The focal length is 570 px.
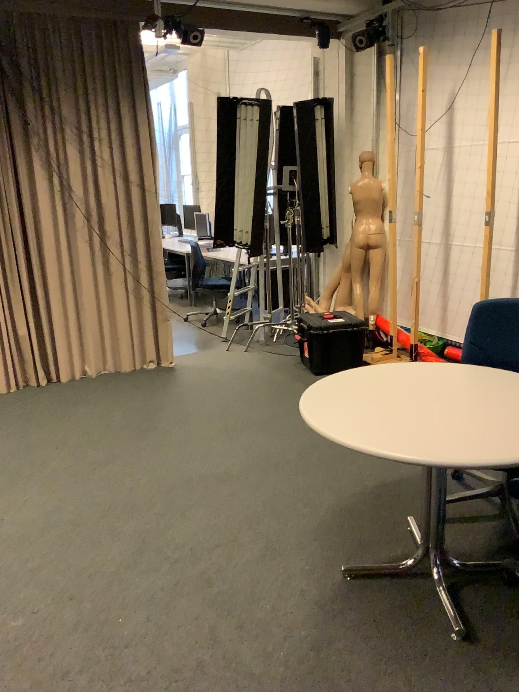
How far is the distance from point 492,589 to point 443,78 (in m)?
3.78

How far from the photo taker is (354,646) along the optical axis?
192 cm

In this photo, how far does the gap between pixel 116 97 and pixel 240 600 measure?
3832 mm

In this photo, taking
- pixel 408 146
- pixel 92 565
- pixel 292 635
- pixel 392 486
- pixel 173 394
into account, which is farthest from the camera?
pixel 408 146

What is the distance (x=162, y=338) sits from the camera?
4949mm

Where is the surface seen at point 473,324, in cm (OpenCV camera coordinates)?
(101, -7, 269)

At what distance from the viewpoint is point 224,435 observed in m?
3.60

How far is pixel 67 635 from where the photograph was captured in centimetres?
202

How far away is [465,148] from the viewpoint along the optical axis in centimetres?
424

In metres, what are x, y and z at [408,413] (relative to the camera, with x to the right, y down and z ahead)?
(0.52, 0.26, 1.98)

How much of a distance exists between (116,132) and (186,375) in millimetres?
2014

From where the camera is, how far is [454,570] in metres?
2.21

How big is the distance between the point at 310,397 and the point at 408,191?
3.00 m

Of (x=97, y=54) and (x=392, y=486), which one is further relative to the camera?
(x=97, y=54)

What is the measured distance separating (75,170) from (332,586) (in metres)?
3.61

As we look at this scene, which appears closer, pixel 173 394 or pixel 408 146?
pixel 173 394

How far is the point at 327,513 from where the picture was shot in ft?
8.85

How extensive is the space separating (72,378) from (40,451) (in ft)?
4.49

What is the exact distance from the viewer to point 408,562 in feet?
7.46

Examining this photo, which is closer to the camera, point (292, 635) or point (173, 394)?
point (292, 635)

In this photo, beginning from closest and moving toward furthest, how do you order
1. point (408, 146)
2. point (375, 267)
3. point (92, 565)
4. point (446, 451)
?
point (446, 451), point (92, 565), point (408, 146), point (375, 267)

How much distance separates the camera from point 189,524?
8.72ft

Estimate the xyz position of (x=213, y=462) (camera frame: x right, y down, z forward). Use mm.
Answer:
(-254, 702, 3256)
